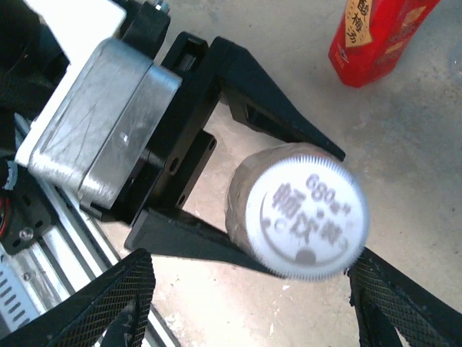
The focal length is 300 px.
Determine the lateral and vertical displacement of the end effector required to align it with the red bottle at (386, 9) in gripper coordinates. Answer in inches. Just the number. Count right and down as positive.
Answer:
[3.7, -2.8]
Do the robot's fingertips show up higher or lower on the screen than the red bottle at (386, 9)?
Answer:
lower
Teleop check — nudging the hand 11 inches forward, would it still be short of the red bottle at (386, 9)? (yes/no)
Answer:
no
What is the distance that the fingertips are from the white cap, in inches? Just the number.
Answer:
1.3
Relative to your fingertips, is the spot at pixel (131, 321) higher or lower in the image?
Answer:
lower
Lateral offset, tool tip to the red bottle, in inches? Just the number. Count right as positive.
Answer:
3.7
